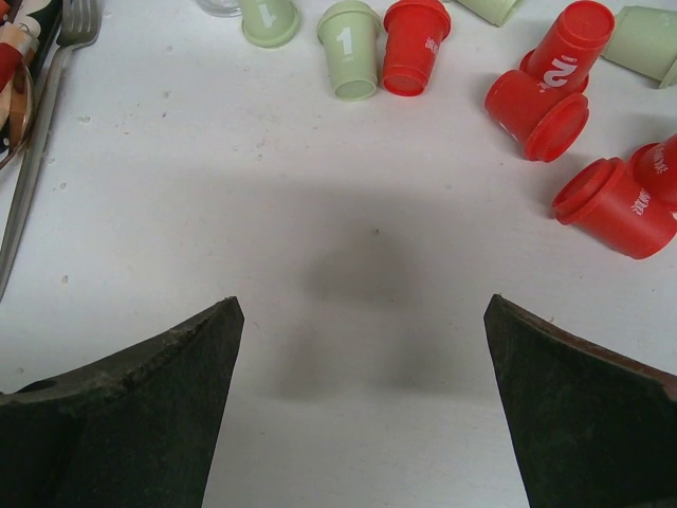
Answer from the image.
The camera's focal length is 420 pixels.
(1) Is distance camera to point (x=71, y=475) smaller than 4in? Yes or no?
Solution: Yes
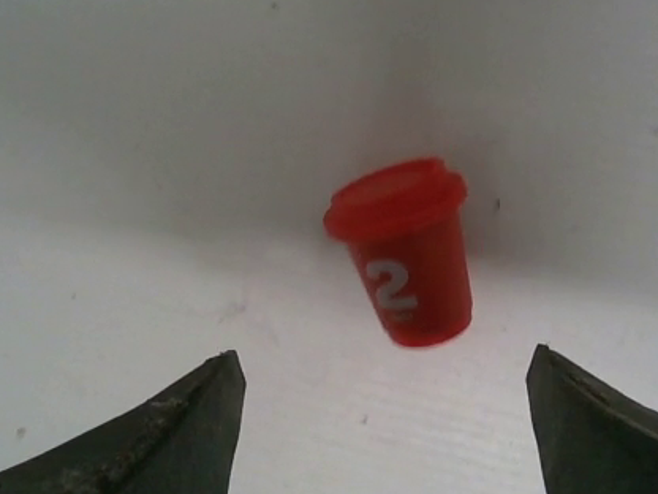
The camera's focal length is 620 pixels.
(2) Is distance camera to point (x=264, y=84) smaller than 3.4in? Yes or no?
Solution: No
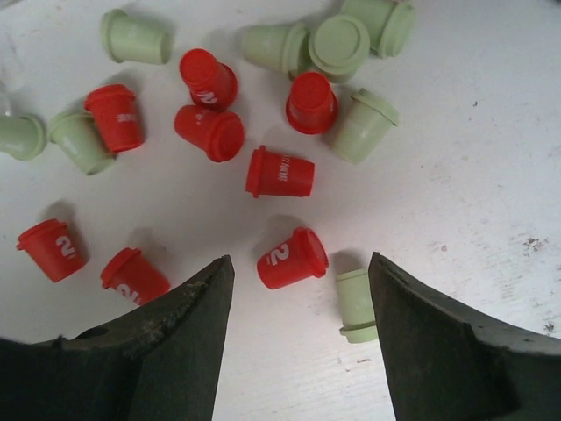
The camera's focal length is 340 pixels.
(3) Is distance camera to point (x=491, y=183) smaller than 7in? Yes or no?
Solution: No
